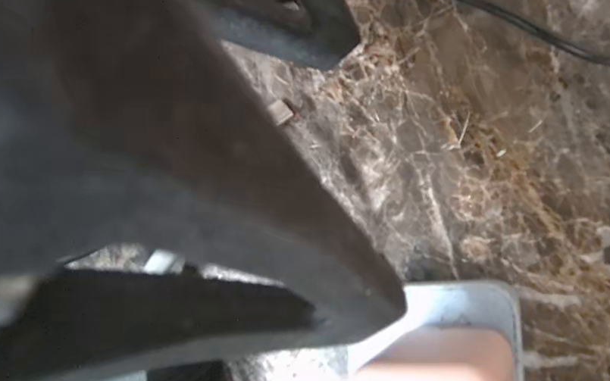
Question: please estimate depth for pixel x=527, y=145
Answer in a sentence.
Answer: It's about 0.14 m away.

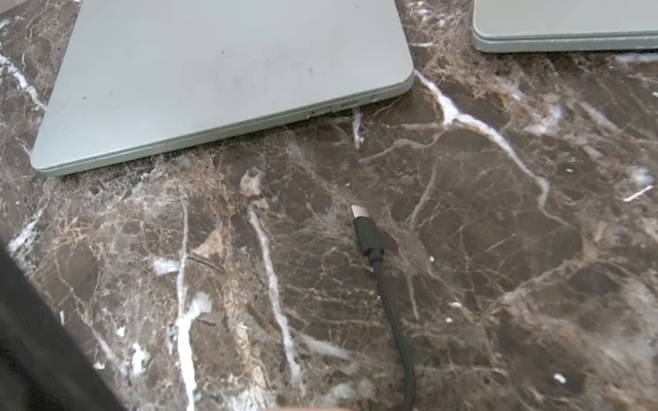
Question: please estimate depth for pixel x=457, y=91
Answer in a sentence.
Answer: It's about 0.22 m away.

